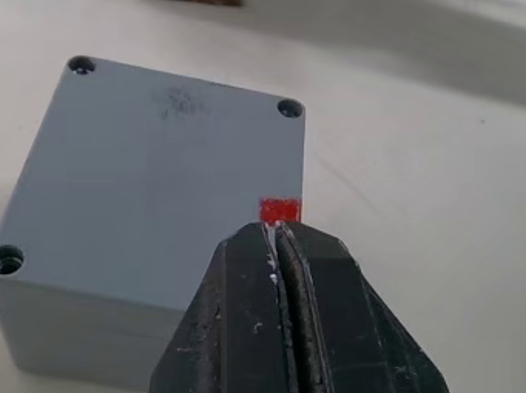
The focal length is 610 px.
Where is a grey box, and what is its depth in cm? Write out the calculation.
Pixel: (150, 164)
Edge pixels: (81, 378), (203, 81)
Apparent span = √((203 − 81)² + (378 − 81)²) = 321 px
Physical span ≈ 9.0 cm
Depth = focal length × physical span ÷ apparent span = 610 × 9.0 ÷ 321 = 17.1 cm
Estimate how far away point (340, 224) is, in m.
0.222
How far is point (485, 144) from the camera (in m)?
0.265
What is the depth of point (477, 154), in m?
0.259
